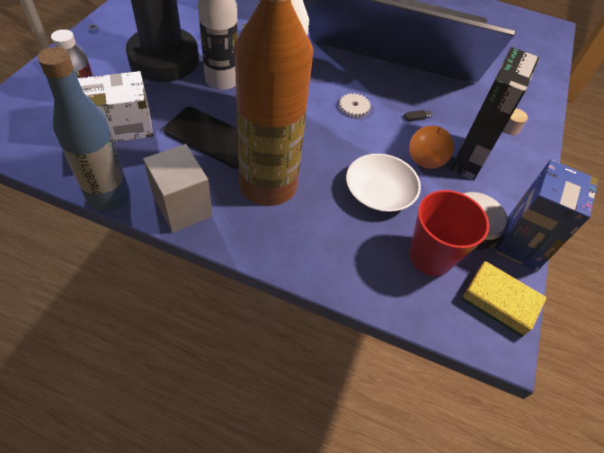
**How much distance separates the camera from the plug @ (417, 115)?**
32.5 in

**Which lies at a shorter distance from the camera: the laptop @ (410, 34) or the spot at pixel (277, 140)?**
the spot at pixel (277, 140)

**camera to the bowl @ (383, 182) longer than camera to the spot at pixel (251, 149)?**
yes

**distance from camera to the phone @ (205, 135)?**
29.9 in

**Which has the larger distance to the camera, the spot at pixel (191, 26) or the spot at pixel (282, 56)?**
the spot at pixel (191, 26)

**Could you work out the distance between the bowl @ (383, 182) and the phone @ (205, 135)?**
11.4 in

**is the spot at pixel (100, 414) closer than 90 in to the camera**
yes

